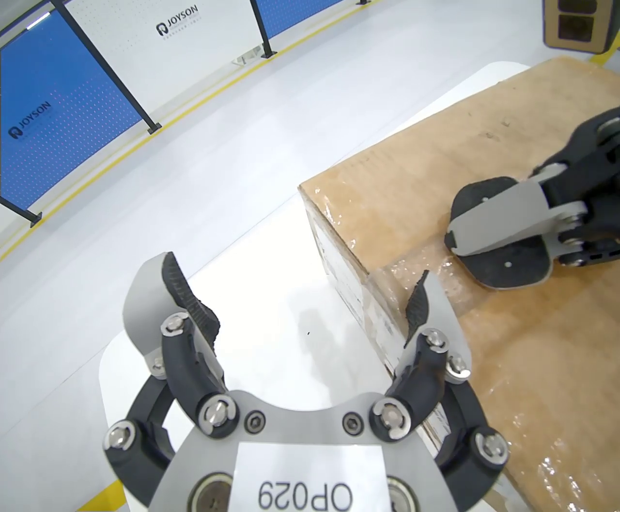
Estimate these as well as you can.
Of pixel column 350, row 278 and pixel column 291, row 371, which is a longer way from the camera?
Pixel column 291, row 371, I'd say.

Compute the depth of pixel column 161, row 302 in camera coordinates. [metres]
Approximately 0.08 meters.

What's the depth of pixel column 148, row 231 in this frame? [metres]
Its depth is about 1.49 meters.

Tell me how far into the scene pixel column 83, row 221 sits, measured from the camera. [metres]
The camera is 1.77 meters from pixel column 83, row 221.

If you measured from the camera, would pixel column 342, row 155 or pixel column 247, row 135 be closer?
Pixel column 342, row 155 is closest.

